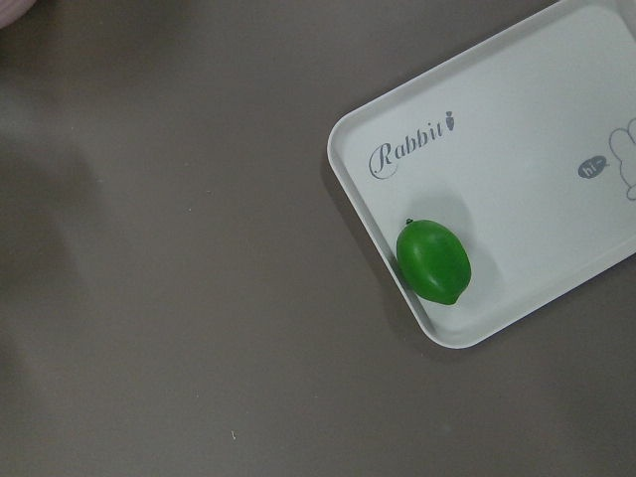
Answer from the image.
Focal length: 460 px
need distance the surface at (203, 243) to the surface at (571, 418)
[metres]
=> Around 0.349 m, point to point.
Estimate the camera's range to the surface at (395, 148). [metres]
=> The depth is 0.398 m.
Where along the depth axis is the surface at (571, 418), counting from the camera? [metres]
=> Around 0.395 m.
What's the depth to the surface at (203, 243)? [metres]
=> It's roughly 0.391 m from the lens.
